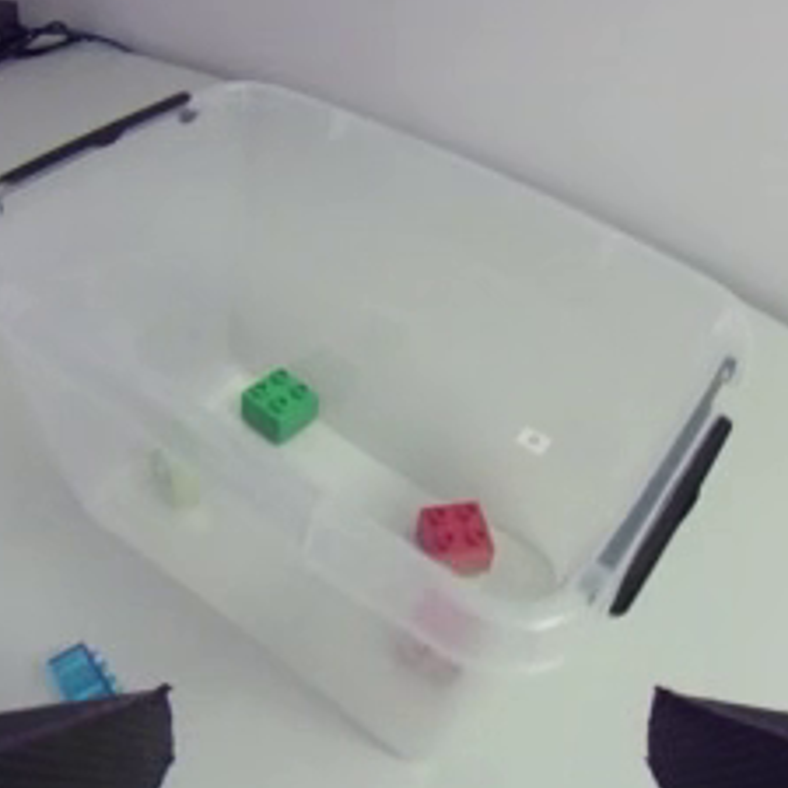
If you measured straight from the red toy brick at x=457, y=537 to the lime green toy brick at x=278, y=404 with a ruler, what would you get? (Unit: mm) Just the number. 127
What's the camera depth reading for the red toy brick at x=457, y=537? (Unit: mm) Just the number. 393
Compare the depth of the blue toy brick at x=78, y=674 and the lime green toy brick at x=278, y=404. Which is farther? lime green toy brick
